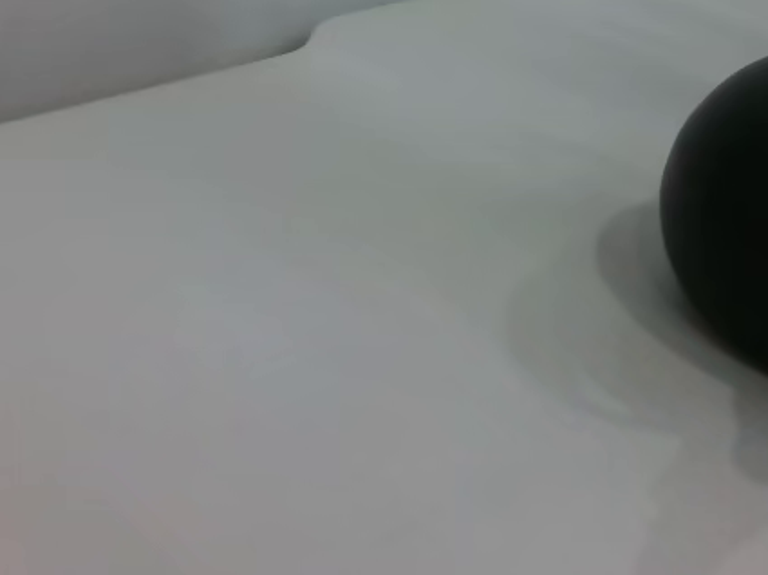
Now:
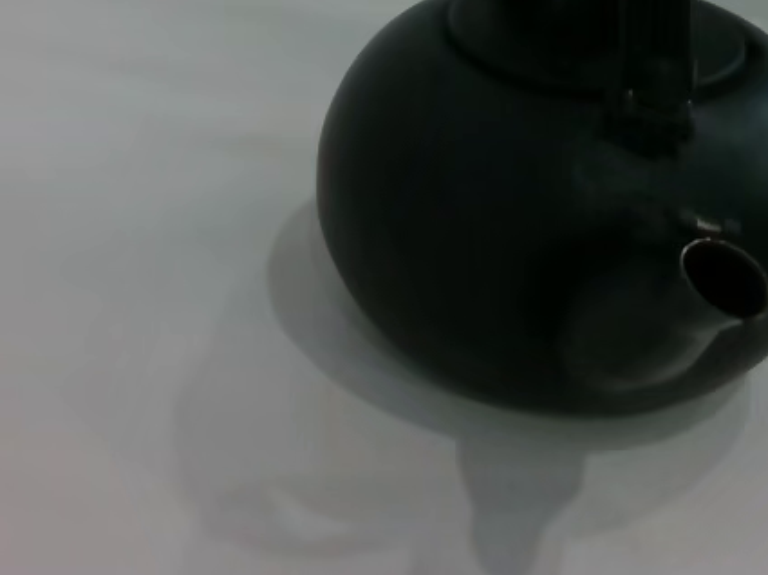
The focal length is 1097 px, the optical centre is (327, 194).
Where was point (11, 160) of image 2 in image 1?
[406, 118]
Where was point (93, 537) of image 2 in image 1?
[442, 359]
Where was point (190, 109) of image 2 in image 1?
[550, 121]
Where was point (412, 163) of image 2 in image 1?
[759, 156]
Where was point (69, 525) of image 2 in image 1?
[426, 347]
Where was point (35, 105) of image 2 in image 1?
[428, 88]
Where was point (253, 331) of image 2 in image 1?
[579, 276]
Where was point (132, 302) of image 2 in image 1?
[487, 232]
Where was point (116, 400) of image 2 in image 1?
[467, 287]
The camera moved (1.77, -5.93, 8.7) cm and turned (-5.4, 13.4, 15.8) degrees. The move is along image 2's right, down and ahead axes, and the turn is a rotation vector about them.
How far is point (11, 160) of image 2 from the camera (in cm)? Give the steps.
Match in image 1: (406, 118)
Lens distortion: small
Corrected for the turn = (406, 118) rotated by (5.4, -13.4, -15.8) degrees = (111, 29)
Shift in y = 29 - 160 = -131 px
Pixels from centre = 29 - 194 = -165 px
Depth = (focal length * move down - pixels from centre * move ahead) / shift = (1097 * (-5.93) - (-165) * 8.7) / (-131) = (-6505.21 - (-1435.5)) / (-131) = -5069.71 / (-131) = 38.7 cm
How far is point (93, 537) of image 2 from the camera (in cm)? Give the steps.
Match in image 1: (442, 359)
Lens distortion: small
Corrected for the turn = (442, 359) rotated by (5.4, -13.4, -15.8) degrees = (214, 253)
Shift in y = 253 - 537 = -284 px
Pixels from centre = 253 - 194 = 59 px
Depth = (focal length * move down - pixels from centre * move ahead) / shift = (1097 * (-5.93) - 59 * 8.7) / (-284) = (-6505.21 - 513.3) / (-284) = -7018.51 / (-284) = 24.7 cm
